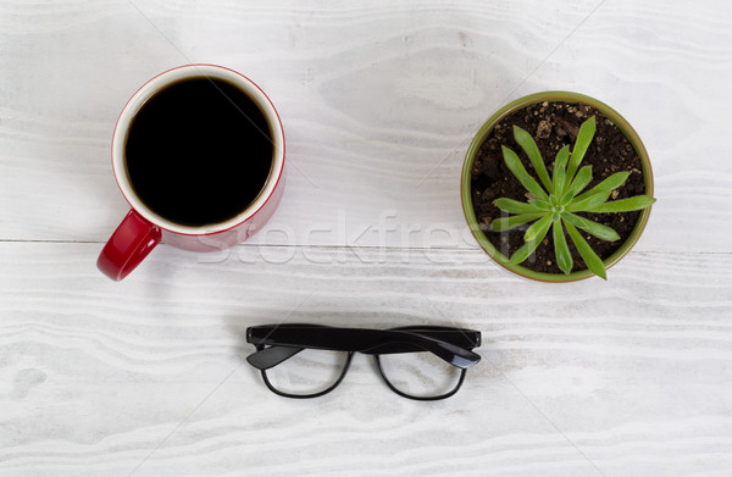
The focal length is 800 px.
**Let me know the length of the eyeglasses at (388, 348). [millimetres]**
I make the eyeglasses at (388, 348) about 140 mm.

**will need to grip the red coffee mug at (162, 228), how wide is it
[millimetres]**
It measures about 88 mm.

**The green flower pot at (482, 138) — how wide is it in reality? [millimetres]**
Best guess: 101 mm.

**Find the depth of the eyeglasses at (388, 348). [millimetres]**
467 mm.

